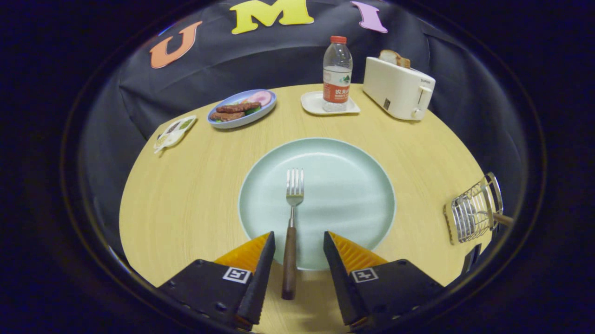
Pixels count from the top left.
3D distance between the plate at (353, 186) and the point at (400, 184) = 9.0 centimetres.
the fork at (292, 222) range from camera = 17.1 centimetres.
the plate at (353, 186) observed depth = 21.2 centimetres.
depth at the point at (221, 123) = 30.8 centimetres.
